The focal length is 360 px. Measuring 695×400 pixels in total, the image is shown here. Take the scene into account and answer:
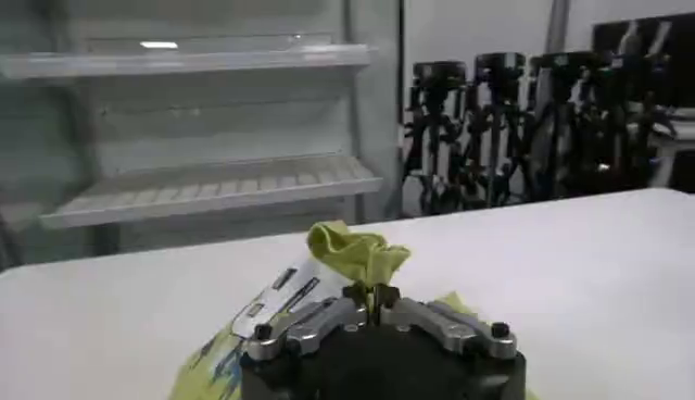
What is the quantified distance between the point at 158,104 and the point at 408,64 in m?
1.006

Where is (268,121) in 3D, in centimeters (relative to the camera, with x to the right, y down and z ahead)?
(-28.8, -30.0, 129.1)

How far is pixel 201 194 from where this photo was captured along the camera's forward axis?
39.89 inches

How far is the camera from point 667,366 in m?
0.303

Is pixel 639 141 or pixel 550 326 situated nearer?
pixel 550 326

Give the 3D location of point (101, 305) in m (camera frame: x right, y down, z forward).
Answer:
(-0.294, 0.121, 0.423)

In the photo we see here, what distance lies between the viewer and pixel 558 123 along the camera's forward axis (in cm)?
132.8

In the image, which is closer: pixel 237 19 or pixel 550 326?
pixel 550 326

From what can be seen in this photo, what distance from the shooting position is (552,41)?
1708 millimetres

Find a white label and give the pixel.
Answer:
[283,294]

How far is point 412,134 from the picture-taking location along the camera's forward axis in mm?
1326

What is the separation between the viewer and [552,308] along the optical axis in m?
0.382

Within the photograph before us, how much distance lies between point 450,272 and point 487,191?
3.030ft

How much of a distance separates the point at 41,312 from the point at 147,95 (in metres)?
0.956

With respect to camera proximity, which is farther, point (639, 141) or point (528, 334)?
point (639, 141)

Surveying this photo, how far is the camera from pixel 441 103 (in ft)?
3.887

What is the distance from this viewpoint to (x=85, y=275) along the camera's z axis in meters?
0.491

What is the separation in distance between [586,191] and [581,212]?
82.5 cm
